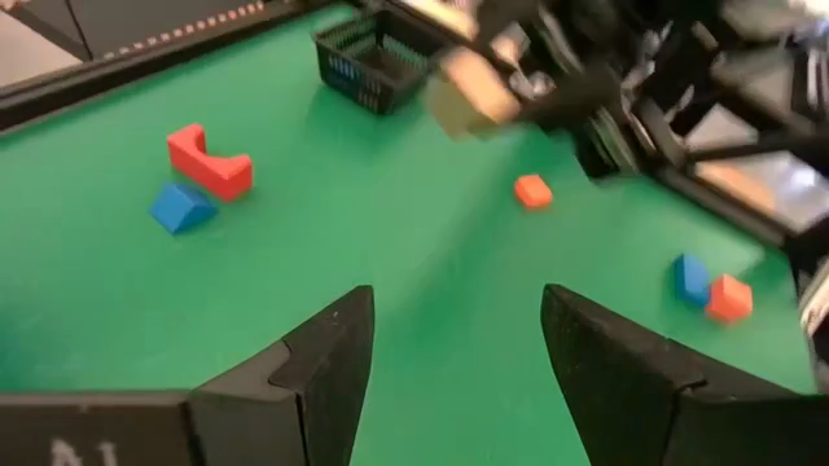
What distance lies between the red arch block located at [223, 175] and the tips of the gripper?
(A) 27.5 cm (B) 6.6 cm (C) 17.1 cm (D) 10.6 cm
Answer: A
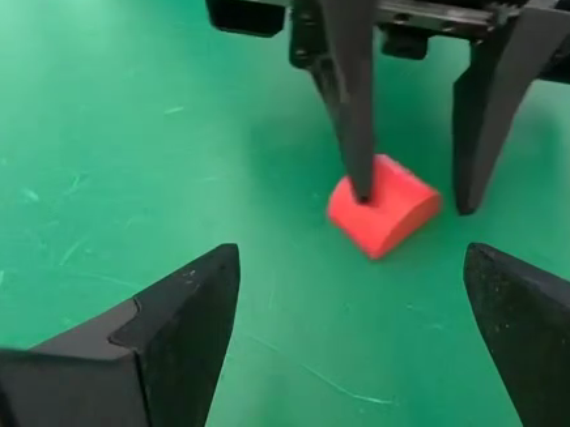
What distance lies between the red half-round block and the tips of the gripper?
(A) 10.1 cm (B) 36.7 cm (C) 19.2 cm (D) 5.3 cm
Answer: D
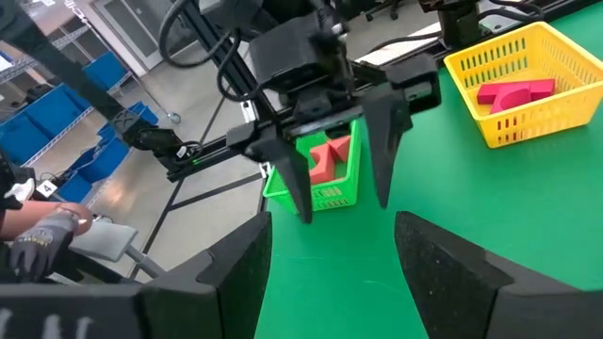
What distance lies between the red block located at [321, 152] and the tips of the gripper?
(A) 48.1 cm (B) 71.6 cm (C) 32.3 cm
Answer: C
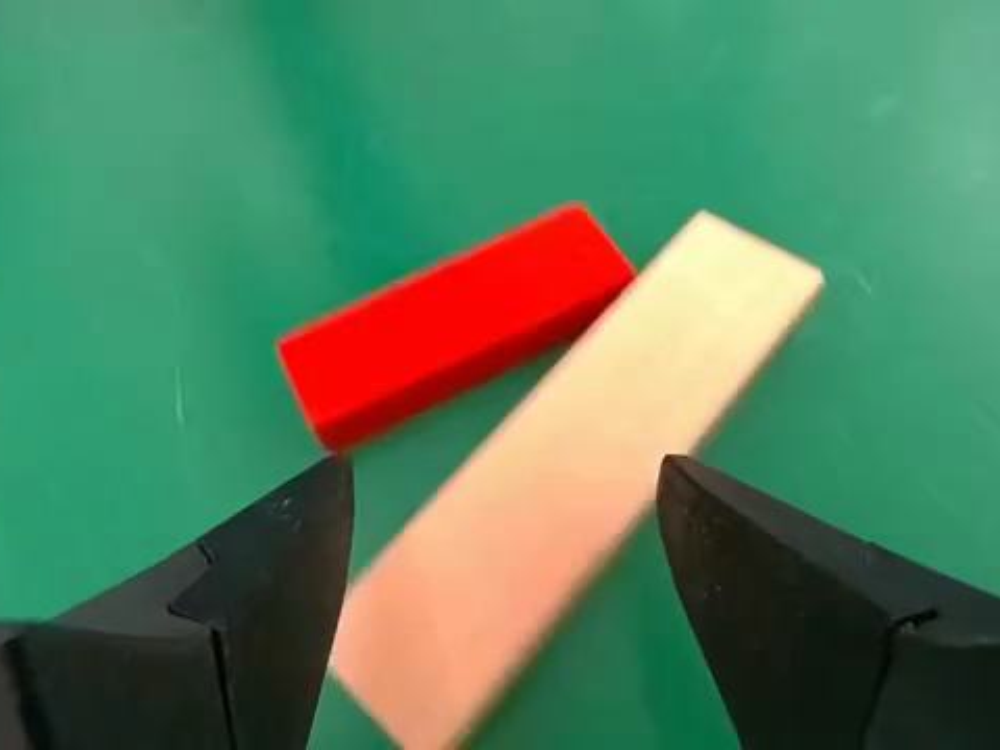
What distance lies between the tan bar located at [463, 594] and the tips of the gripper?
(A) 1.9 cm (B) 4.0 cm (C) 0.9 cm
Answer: A
